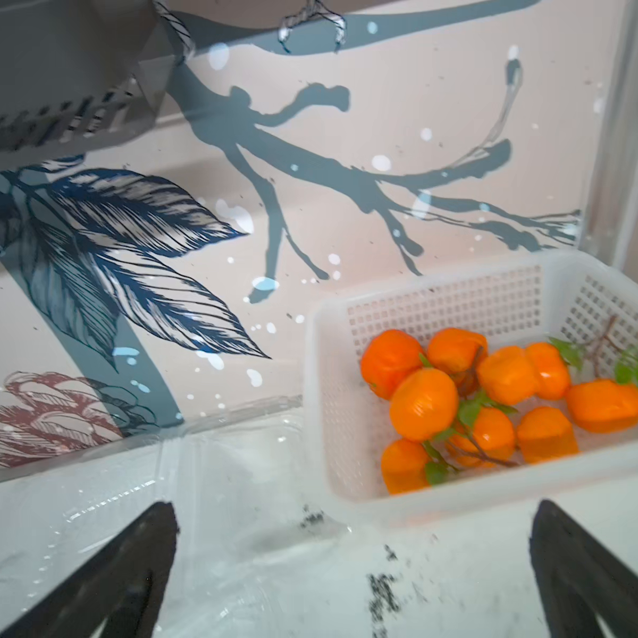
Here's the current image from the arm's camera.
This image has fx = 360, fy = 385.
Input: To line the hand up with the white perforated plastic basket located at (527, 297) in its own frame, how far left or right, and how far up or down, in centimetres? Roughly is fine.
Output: 22 centimetres to the right; 10 centimetres down
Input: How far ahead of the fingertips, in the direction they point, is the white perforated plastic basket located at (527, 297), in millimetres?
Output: 366 millimetres
